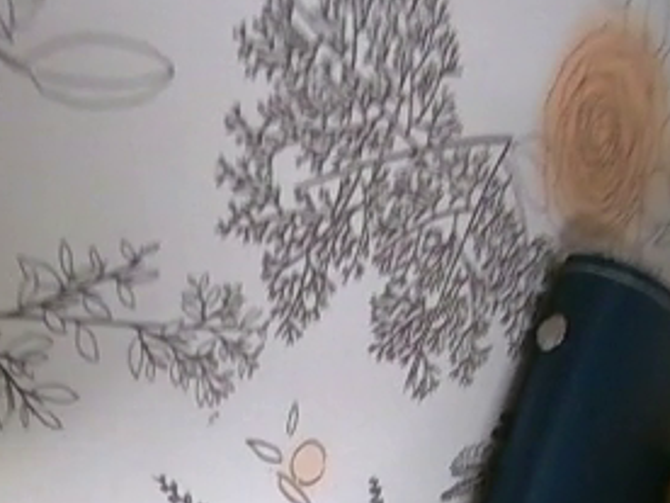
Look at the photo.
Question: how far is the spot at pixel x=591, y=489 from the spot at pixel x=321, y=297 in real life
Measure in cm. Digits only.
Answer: 7.3

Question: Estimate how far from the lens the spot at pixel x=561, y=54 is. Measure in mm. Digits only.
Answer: 184

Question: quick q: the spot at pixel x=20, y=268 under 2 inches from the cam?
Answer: No.

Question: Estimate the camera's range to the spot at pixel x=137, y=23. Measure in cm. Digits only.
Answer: 12.2

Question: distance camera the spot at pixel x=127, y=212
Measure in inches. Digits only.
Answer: 4.8

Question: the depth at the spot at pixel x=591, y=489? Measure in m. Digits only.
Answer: 0.183

